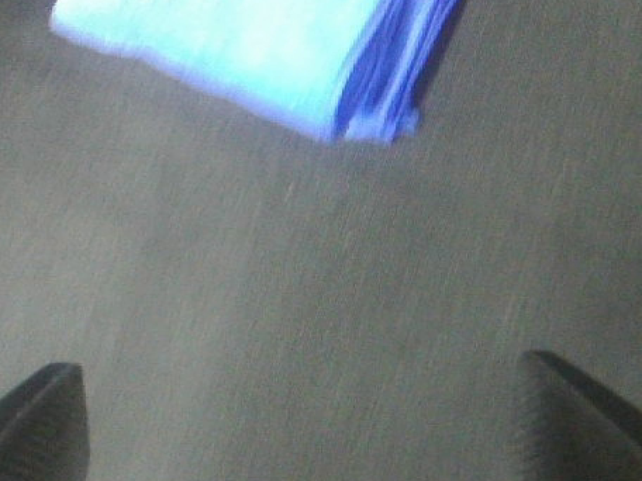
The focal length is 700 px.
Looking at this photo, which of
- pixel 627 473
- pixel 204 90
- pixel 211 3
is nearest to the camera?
pixel 627 473

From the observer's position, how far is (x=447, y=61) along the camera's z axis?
327 mm

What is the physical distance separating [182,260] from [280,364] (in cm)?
7.9

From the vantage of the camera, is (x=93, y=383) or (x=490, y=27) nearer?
(x=490, y=27)

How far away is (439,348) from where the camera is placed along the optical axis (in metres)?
0.34

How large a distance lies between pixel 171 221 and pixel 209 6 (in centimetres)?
12.6

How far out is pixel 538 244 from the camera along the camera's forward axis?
1.054ft

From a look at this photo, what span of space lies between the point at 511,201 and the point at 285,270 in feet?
0.39

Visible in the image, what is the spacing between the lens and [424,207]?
337 millimetres

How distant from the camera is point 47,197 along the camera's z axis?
0.41m

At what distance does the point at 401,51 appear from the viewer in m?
0.32

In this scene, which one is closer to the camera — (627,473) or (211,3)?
(627,473)

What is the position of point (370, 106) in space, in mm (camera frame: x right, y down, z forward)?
(23, -62, 322)

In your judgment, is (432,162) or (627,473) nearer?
(627,473)

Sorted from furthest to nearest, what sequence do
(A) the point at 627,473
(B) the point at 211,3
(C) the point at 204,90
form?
1. (C) the point at 204,90
2. (B) the point at 211,3
3. (A) the point at 627,473

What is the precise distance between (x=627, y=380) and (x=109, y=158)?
0.941 ft

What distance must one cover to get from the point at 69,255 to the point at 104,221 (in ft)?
0.11

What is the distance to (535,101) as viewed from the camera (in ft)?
1.04

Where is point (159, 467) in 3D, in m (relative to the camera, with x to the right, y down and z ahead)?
(-0.092, 0.130, 0.404)

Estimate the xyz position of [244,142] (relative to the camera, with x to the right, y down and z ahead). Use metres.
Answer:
(-0.040, -0.051, 0.366)

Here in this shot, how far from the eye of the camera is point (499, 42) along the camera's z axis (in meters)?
0.32

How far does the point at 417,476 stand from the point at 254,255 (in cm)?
13.7

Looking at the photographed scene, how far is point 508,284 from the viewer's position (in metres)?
0.33
